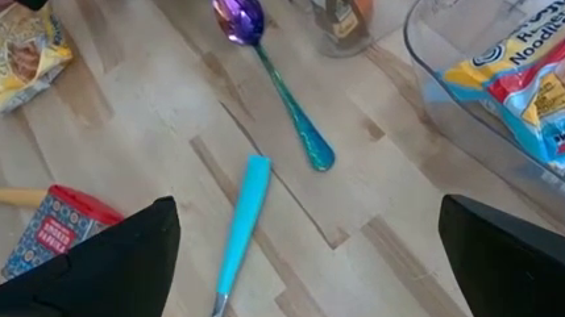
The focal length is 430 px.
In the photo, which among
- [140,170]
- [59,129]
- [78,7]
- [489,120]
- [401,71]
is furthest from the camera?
[78,7]

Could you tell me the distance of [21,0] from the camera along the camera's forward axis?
1.259 ft

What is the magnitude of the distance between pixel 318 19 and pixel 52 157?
29.2 cm

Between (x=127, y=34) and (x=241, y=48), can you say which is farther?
(x=127, y=34)

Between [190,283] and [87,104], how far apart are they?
0.217m

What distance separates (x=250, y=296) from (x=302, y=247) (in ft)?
0.176

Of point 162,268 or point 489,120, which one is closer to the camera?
point 162,268

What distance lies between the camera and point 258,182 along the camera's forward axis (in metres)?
0.343

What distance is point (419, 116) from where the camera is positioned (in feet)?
1.088

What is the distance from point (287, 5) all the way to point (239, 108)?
10.9cm

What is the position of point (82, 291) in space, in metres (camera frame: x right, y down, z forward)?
(-0.030, 0.020, 0.064)

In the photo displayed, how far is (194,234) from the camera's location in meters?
0.356

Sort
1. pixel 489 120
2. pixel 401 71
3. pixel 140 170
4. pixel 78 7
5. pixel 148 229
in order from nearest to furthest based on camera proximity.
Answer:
pixel 148 229
pixel 489 120
pixel 401 71
pixel 140 170
pixel 78 7

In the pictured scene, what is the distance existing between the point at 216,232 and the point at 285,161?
0.080 m

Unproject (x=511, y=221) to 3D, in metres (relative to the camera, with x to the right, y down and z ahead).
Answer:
(0.050, 0.014, 0.093)

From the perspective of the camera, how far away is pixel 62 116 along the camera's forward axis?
43.7 centimetres

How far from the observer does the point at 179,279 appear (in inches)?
13.70

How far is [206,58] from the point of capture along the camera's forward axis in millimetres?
407

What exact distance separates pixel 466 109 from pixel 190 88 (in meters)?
0.241

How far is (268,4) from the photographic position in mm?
404

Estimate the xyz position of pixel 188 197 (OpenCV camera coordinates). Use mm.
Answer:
(-80, 33, 368)

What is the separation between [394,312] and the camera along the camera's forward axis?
29.7 cm

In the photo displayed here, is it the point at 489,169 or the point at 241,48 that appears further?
the point at 241,48
